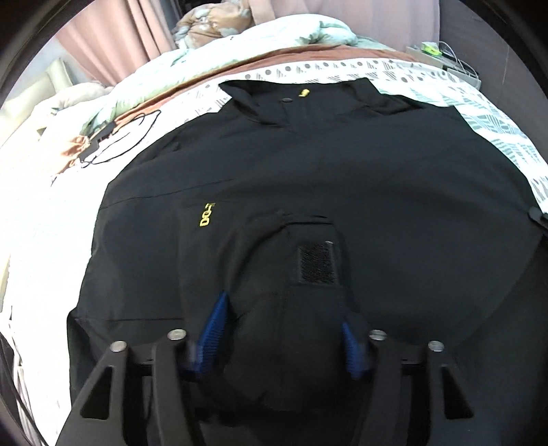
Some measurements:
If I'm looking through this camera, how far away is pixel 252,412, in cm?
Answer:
7.8 cm
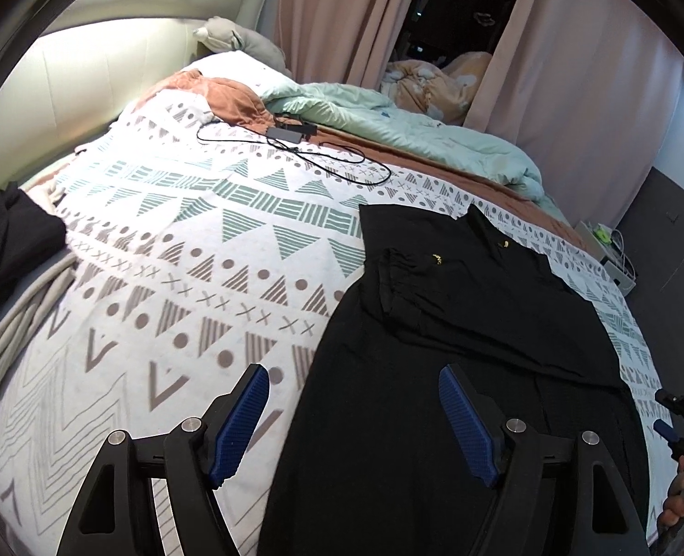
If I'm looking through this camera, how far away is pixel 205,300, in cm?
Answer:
25.7 cm
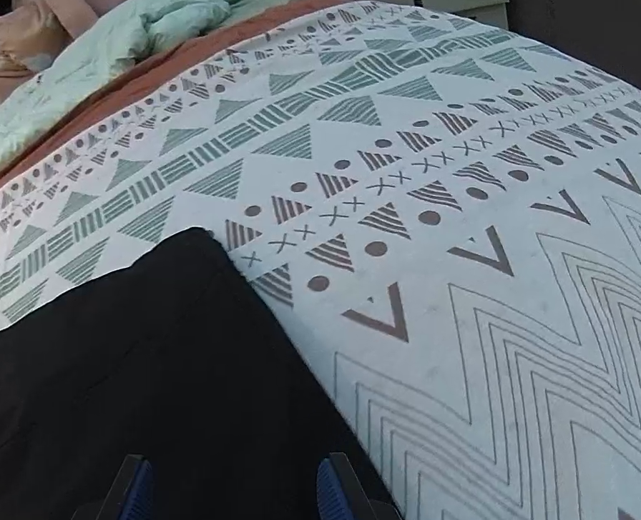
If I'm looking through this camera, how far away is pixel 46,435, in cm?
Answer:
23.7 cm
